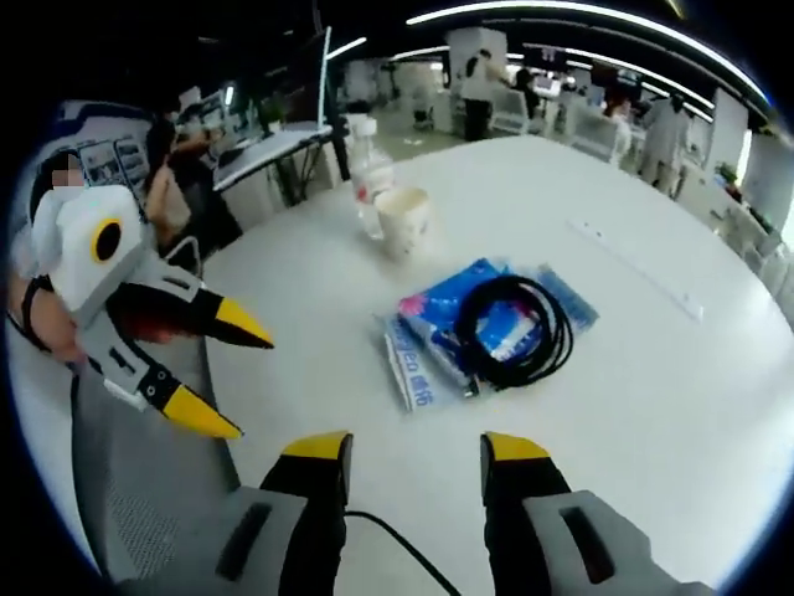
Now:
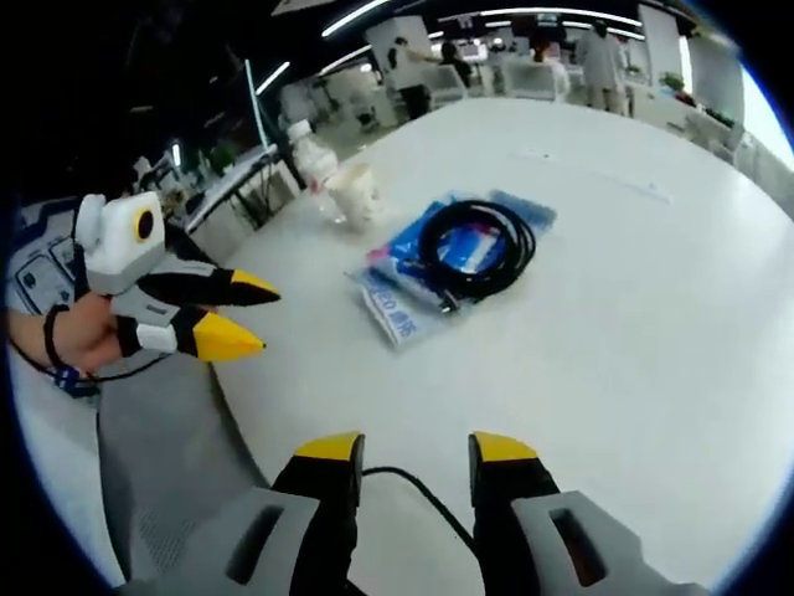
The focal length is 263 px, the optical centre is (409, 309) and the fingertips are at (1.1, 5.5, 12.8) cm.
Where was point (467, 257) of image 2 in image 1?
[501, 338]
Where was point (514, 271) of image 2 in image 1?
[544, 368]
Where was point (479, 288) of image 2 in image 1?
[506, 379]
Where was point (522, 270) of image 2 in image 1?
[553, 370]
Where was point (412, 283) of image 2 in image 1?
[442, 356]
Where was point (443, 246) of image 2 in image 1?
[481, 318]
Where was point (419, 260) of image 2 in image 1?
[457, 335]
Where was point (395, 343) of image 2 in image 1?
[409, 408]
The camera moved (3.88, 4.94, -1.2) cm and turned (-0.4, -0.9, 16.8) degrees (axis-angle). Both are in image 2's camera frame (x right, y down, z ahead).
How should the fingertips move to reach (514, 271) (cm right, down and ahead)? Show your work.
Same point in image 1: (544, 368)
Lens distortion: too large to triangulate
Estimated depth ~ 21.5 cm
Right of the camera ~ 9.1 cm
Down from the camera ~ -3.3 cm
From the fingertips = (right, down, depth) - fingertips = (9.1, -3.3, 21.5) - (1.1, 5.5, 12.8) = (8.0, -8.8, 8.7) cm
Between the fingers? no
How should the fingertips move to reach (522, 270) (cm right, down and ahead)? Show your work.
Same point in image 1: (553, 370)
Lens distortion: too large to triangulate
Estimated depth ~ 21.3 cm
Right of the camera ~ 9.9 cm
Down from the camera ~ -3.4 cm
From the fingertips = (right, down, depth) - fingertips = (9.9, -3.4, 21.3) - (1.1, 5.5, 12.8) = (8.8, -8.9, 8.5) cm
Between the fingers? no
